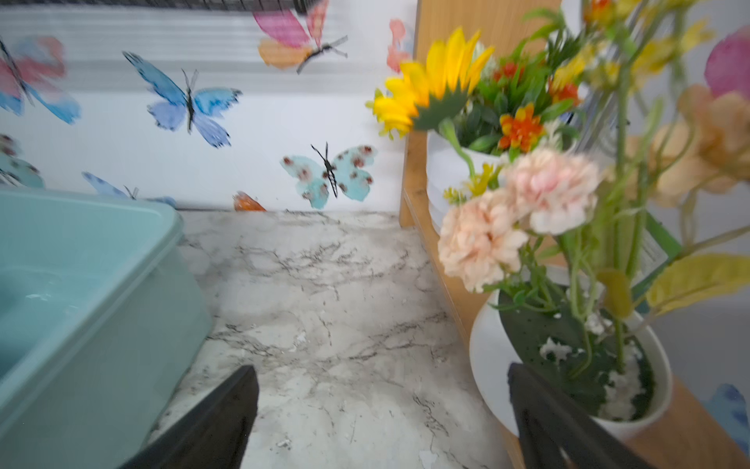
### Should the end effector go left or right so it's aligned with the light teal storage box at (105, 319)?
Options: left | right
left

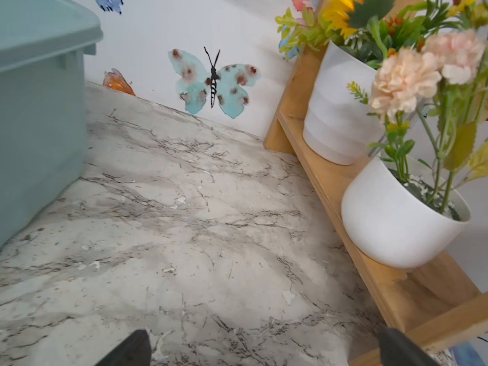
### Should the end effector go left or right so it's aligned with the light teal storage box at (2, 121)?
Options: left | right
left

